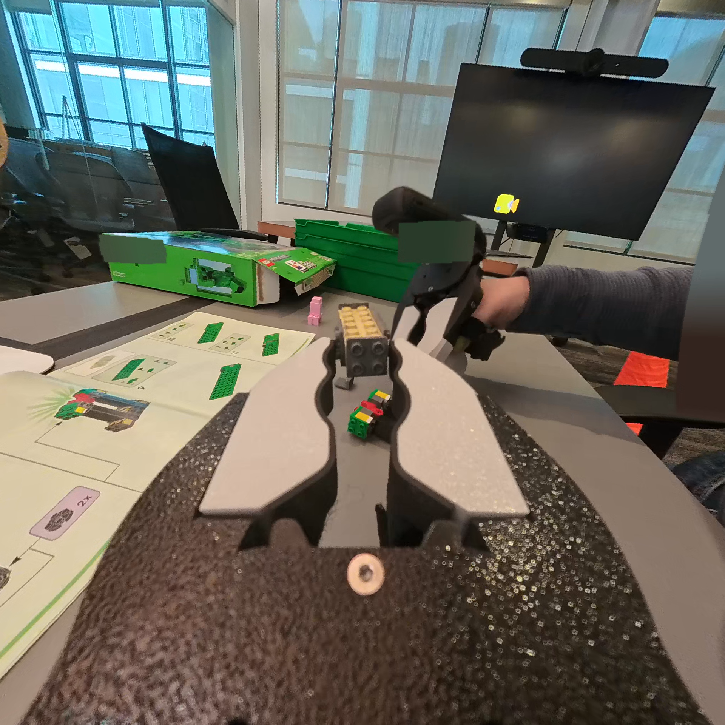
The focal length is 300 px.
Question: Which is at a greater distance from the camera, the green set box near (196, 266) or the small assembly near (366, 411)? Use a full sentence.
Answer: Between the small assembly near (366, 411) and the green set box near (196, 266), the one that lies farther from the camera is the green set box.

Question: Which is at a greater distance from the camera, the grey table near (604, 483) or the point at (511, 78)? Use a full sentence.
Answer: Between the point at (511, 78) and the grey table near (604, 483), the one that lies farther from the camera is the point at (511, 78).

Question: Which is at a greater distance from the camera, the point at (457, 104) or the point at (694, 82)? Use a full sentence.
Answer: Between the point at (694, 82) and the point at (457, 104), the one that lies farther from the camera is the point at (694, 82).

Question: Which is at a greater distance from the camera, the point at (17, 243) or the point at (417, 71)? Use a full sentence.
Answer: Between the point at (417, 71) and the point at (17, 243), the one that lies farther from the camera is the point at (417, 71).

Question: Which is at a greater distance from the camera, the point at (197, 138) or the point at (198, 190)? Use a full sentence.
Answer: Between the point at (198, 190) and the point at (197, 138), the one that lies farther from the camera is the point at (197, 138).

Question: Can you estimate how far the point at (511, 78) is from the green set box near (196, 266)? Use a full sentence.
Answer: The real-world distance between the green set box near (196, 266) and the point at (511, 78) is approximately 2.90 m.

